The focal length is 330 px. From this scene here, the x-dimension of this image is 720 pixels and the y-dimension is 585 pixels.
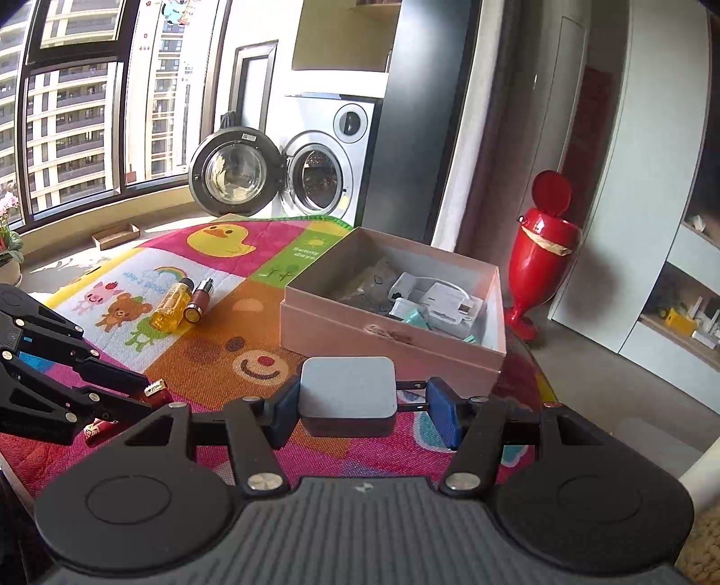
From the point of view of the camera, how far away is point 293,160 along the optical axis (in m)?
1.604

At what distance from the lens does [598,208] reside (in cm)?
124.2

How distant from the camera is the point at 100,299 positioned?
0.318 metres

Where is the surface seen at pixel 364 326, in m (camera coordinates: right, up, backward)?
(0.000, -0.018, -0.277)

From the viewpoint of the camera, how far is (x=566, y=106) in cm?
104.8

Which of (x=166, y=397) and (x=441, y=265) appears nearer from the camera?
(x=166, y=397)

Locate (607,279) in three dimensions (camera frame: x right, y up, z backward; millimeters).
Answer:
(1176, 121, -1312)

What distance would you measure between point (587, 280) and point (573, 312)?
0.596 feet

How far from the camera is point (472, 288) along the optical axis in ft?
1.420

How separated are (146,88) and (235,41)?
67.1 cm

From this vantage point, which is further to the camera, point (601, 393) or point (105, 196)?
point (105, 196)

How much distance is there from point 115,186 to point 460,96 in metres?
2.039

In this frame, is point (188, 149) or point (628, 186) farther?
point (188, 149)

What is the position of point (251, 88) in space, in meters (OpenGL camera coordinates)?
(-0.699, 1.336, -1.683)

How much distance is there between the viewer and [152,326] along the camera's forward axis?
0.307 meters

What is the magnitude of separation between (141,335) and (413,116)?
4.104 ft

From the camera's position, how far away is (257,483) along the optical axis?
2.12 inches

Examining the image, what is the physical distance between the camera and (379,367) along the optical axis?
140mm

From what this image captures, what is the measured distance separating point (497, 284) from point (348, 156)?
1232mm

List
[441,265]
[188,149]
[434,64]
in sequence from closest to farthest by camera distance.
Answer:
[441,265]
[434,64]
[188,149]

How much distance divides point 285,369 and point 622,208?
5.267 ft

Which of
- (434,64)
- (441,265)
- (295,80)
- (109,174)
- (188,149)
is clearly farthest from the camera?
(188,149)

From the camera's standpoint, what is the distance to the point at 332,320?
0.932 feet
